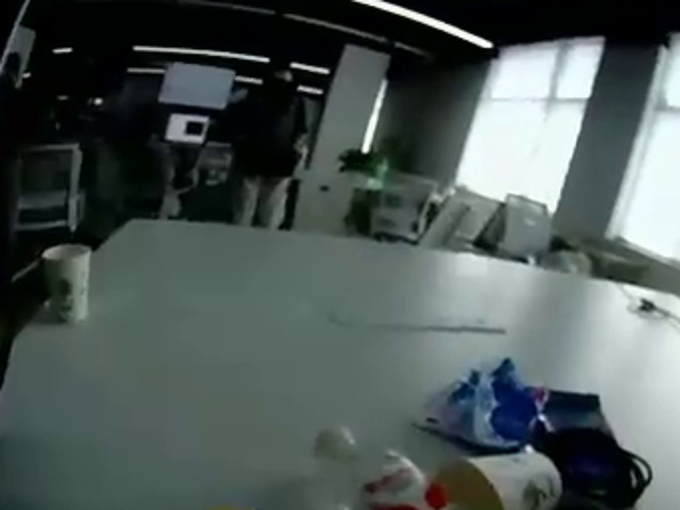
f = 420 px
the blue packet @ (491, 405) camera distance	0.38 m
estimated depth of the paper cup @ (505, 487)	0.21 m
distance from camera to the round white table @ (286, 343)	0.50 m
